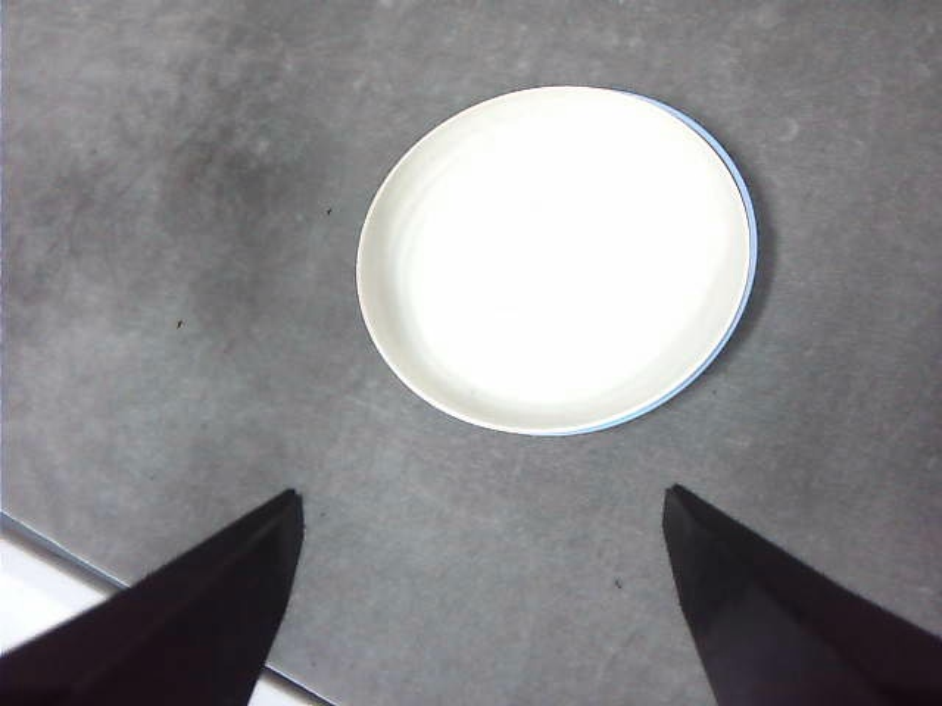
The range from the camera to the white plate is 37.5 cm.
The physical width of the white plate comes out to 21.7 cm.
